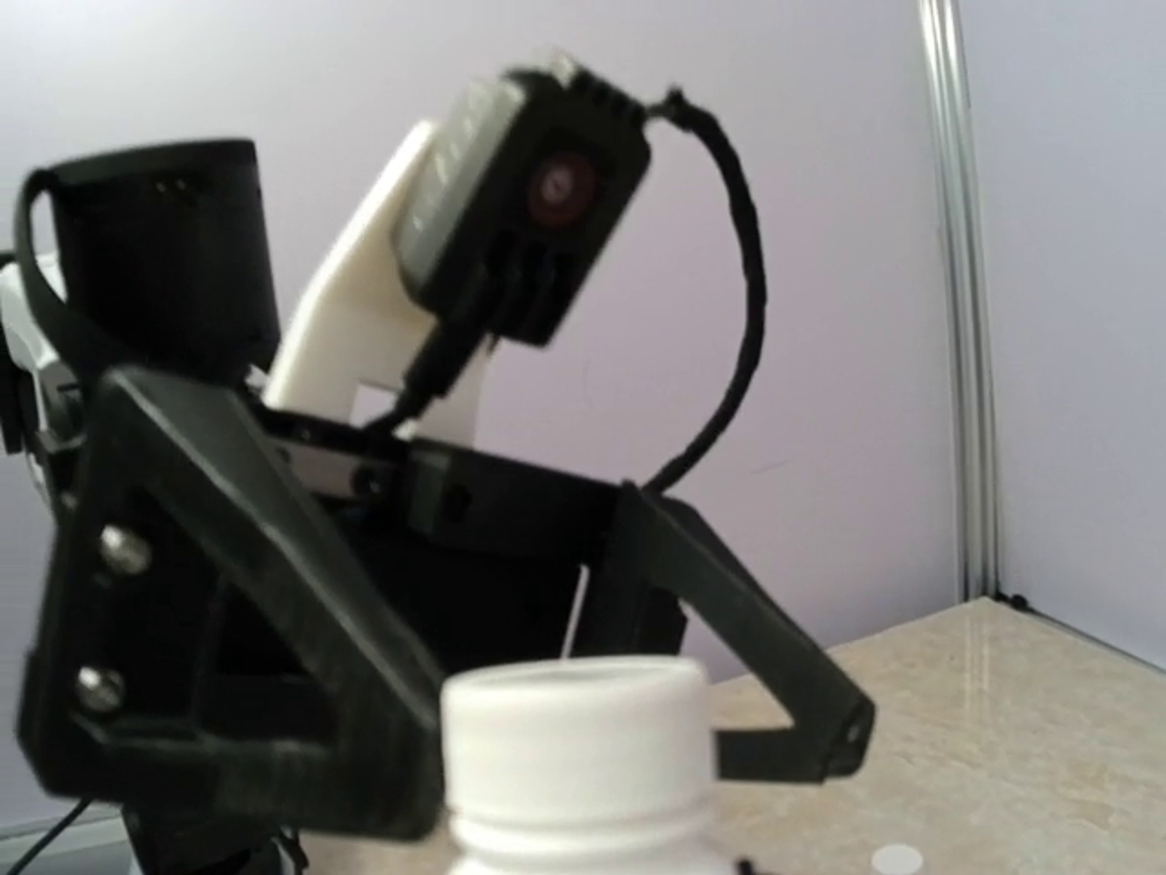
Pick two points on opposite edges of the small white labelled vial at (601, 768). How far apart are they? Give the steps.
Real size ≈ 2.5 cm
Edge pixels: (444, 776), (714, 763)
Size in the image = √((714 - 444)² + (776 - 763)²) = 270 px
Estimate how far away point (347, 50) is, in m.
0.681
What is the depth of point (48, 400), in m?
0.287
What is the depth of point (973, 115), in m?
0.854
